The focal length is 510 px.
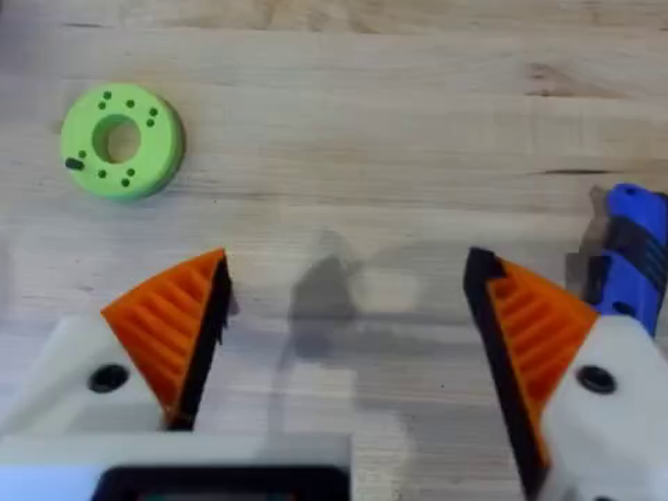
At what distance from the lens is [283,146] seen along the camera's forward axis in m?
0.396

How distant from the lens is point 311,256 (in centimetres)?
39.1

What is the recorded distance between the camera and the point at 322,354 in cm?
38.7

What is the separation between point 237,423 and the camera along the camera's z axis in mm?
388

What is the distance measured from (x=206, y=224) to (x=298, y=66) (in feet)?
0.472

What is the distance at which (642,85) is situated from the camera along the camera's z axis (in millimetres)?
386

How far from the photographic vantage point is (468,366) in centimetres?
38.2

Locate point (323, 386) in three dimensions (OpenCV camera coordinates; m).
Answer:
(-0.008, 0.103, 0.386)

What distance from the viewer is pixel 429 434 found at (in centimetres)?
38.1

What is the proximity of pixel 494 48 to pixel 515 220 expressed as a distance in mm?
136

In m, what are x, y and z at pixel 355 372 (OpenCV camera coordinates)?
(0.016, 0.092, 0.386)

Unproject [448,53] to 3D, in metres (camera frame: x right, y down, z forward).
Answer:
(0.090, -0.154, 0.394)

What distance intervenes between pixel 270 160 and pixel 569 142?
230 millimetres

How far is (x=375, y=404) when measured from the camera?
0.384 metres

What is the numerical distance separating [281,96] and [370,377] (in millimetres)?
228

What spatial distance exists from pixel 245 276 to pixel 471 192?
18.4 cm

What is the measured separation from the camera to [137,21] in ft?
1.334

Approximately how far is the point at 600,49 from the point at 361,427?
34.4 cm
